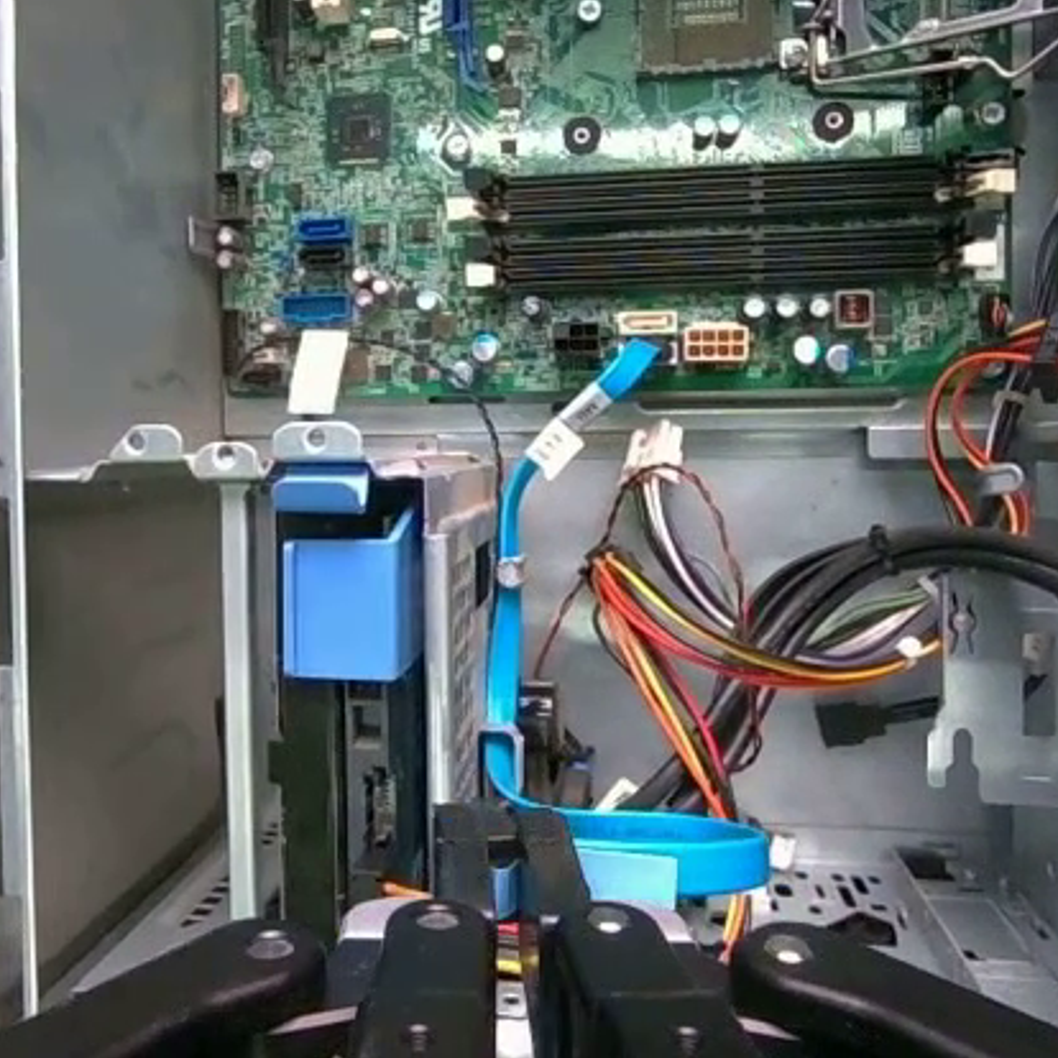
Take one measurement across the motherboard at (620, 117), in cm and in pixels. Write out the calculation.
Real span ≈ 24.2 cm
Edge pixels: (223, 117), (1013, 117)
Span in the image = 1013 - 223 = 790 px
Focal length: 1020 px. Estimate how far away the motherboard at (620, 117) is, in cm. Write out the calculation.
Distance from the camera = focal length * real span / span in the image = 1020 * 24.2 / 790 = 31.2 cm
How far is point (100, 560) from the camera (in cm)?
26.7
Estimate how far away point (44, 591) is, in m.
0.240
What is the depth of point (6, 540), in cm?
19.2
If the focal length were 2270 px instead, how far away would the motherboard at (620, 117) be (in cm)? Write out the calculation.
Distance from the camera = focal length * real span / span in the image = 2270 * 24.2 / 790 = 69.5 cm
